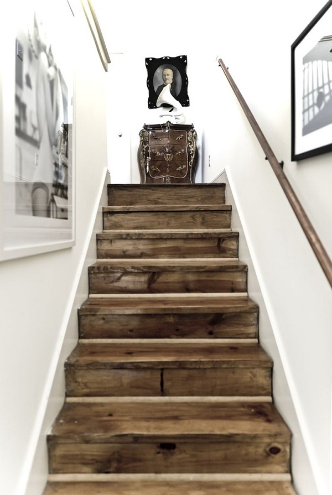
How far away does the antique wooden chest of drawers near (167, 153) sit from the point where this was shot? 375 cm.
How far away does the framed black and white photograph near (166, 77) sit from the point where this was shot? 404 cm.
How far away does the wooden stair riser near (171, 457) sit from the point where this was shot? 161 cm.
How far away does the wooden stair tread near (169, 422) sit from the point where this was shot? 165 cm.
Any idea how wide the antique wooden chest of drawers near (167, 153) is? 57 cm.
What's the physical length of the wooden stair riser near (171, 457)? 95 cm.
